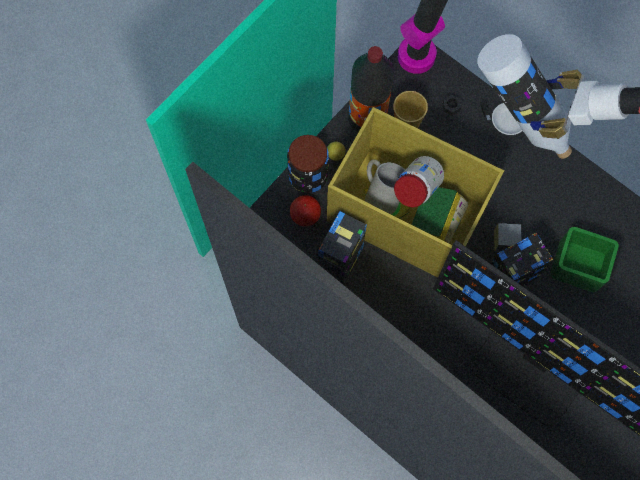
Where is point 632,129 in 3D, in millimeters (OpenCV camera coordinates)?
(1029, -364, 3199)

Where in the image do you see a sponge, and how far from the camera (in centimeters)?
(437, 212), 206.0 centimeters

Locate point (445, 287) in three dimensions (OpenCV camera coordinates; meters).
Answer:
(0.256, 0.097, 1.983)

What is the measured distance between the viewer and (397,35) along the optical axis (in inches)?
129.88

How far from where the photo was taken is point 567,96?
127.31 inches

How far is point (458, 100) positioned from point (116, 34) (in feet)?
4.944

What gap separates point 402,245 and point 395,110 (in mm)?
309

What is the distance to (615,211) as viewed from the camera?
2.184 meters

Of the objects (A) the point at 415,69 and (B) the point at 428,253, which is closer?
(B) the point at 428,253

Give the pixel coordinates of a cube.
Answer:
(506, 236)

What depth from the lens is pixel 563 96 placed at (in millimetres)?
3234

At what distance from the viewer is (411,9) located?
10.922 ft

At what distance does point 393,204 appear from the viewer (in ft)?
6.705

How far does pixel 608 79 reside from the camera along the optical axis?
325.3cm

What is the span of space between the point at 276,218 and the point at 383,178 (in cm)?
26.6

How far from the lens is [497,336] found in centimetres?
208.6

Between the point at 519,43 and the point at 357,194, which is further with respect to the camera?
the point at 357,194

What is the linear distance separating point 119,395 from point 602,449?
4.912ft
